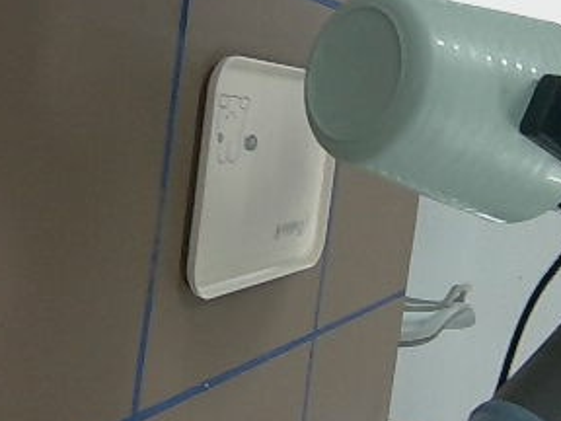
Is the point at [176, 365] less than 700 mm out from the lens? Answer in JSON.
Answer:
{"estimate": false}
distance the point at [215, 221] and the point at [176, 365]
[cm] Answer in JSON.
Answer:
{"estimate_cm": 13.5}
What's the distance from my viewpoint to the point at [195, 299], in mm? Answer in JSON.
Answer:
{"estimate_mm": 838}
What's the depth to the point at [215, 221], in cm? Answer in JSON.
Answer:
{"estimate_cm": 84.0}
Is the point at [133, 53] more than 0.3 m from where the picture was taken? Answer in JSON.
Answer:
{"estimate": true}
